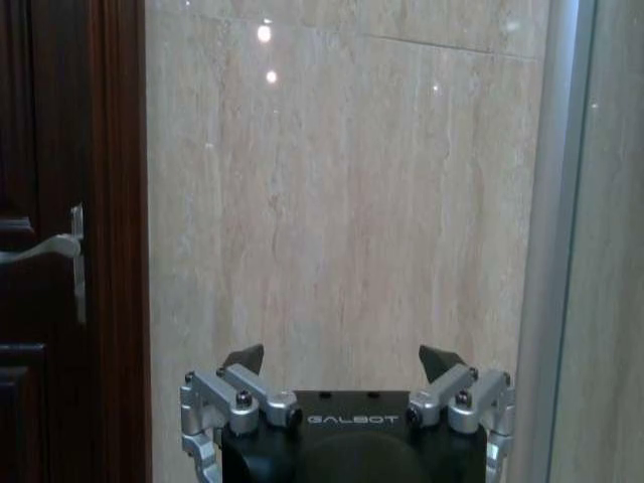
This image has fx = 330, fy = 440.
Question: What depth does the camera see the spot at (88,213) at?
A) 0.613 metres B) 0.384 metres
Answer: B

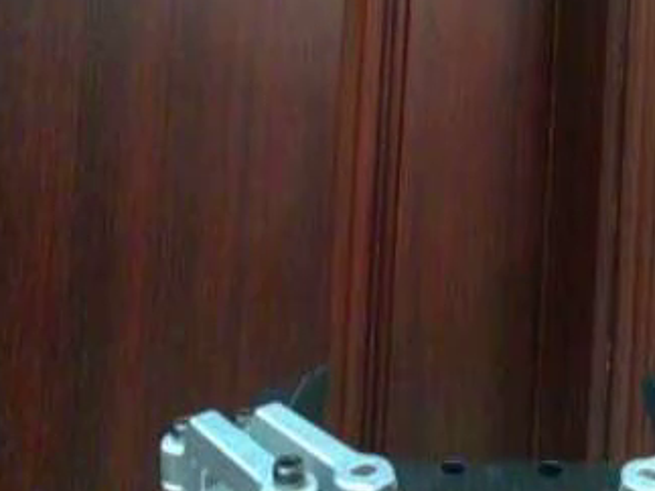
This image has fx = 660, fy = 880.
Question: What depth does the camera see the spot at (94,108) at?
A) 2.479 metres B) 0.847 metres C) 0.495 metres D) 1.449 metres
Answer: C

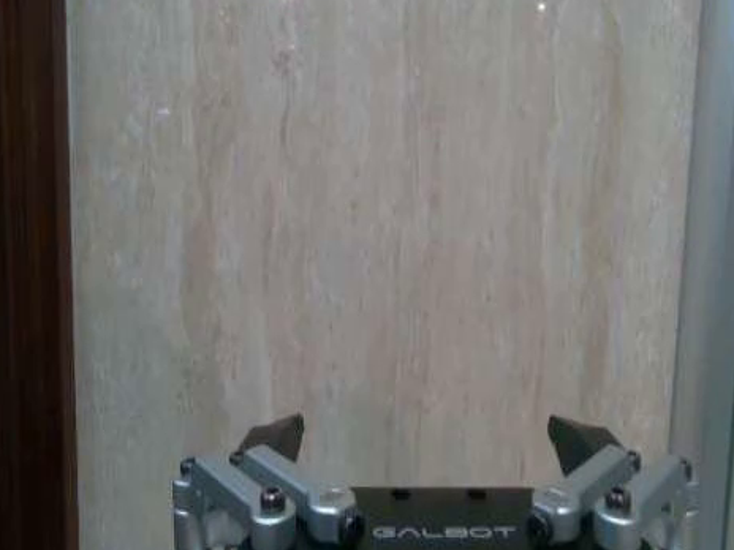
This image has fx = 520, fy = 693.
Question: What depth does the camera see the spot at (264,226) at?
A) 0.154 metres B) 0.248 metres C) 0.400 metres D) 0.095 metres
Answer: C

